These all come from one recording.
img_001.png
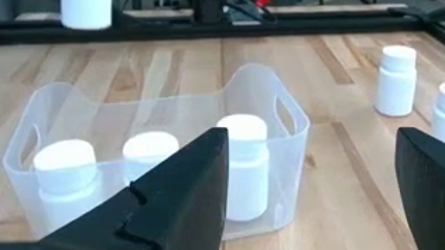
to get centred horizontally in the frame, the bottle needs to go left.
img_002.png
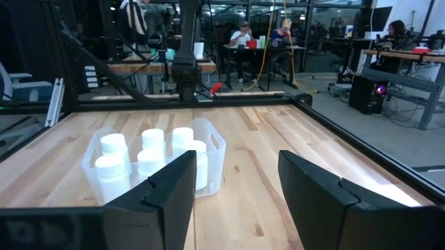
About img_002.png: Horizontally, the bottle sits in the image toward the left.
